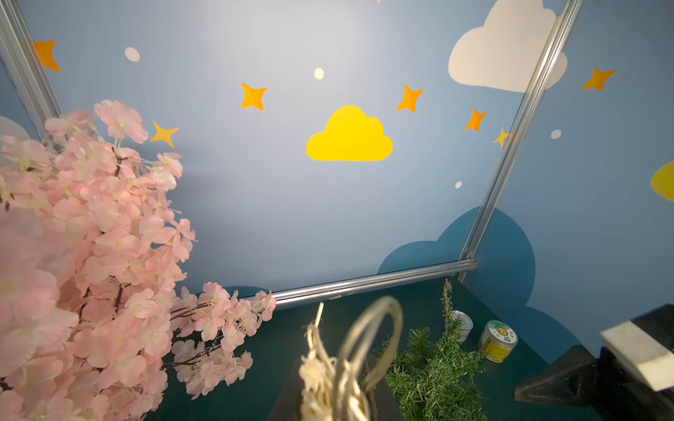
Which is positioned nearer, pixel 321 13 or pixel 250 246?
pixel 321 13

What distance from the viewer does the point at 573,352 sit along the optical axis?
0.24 m

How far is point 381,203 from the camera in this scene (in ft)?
2.49

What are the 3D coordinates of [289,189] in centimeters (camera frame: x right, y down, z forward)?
(-11.8, -9.2, 63.5)

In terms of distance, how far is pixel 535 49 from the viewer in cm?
66.0

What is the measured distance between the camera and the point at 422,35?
552 mm

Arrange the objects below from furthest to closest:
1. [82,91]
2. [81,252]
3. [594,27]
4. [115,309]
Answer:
[594,27], [82,91], [115,309], [81,252]

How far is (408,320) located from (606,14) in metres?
0.90

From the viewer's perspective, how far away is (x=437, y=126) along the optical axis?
68.5 centimetres

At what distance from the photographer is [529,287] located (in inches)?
31.00

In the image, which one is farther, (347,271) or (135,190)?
(347,271)

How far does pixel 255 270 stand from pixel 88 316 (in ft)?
1.63

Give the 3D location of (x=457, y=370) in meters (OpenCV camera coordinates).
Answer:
(0.165, 0.178, 0.312)

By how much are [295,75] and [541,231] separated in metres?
0.83

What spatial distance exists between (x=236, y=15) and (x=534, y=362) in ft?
3.70

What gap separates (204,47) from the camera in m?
0.44

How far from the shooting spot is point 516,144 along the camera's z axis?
770mm

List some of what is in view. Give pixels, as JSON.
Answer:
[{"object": "string lights", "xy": [368, 339]}]
